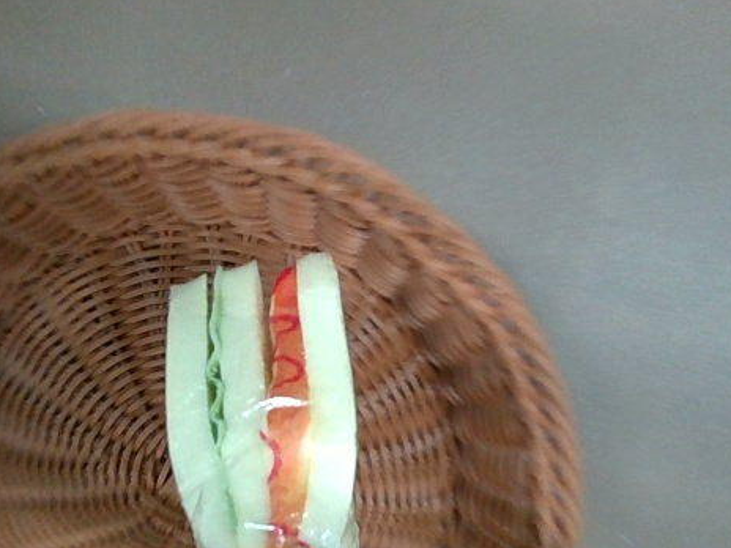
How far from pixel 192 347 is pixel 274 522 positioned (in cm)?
4.3

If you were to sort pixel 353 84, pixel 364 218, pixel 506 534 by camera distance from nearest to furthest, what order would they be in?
pixel 364 218 → pixel 506 534 → pixel 353 84

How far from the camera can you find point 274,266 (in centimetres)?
24.4

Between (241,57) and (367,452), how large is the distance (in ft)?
0.56

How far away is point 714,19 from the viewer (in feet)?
0.84

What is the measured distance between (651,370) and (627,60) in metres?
0.13

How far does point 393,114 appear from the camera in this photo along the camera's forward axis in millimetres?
256

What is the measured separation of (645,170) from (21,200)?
0.795ft

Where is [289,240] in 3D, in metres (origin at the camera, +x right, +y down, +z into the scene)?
(-0.030, -0.013, 0.242)

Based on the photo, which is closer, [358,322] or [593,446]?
[358,322]

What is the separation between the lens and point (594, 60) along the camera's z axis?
257 millimetres

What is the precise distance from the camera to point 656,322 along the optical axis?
0.27 meters

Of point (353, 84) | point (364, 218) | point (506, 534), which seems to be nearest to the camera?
point (364, 218)

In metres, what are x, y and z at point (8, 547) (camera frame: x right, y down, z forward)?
(-0.156, 0.119, 0.254)

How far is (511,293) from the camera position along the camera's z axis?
0.685 feet

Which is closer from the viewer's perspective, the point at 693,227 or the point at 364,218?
the point at 364,218

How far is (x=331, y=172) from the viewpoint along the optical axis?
0.20 m

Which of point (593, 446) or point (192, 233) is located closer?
point (192, 233)

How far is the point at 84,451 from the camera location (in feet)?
0.81

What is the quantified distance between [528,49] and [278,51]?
0.10 metres

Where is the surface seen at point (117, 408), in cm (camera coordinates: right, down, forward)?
(-10.3, 5.6, 24.8)

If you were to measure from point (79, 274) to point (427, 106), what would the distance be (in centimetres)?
15.7

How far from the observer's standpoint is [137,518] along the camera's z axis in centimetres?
25.3
